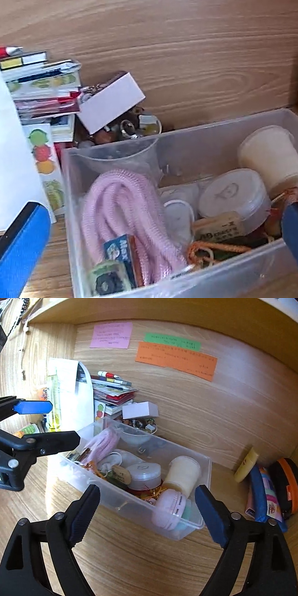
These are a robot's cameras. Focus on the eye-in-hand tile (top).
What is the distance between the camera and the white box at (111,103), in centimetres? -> Estimated at 31 centimetres.
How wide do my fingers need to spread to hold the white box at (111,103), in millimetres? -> Around 34 millimetres across.
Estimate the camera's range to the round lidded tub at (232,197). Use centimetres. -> That's 25 centimetres.
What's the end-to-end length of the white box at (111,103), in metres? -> Roughly 0.07 metres.
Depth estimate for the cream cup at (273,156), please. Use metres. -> Looks like 0.28 metres.
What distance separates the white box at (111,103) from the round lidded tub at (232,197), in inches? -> roughly 6 inches
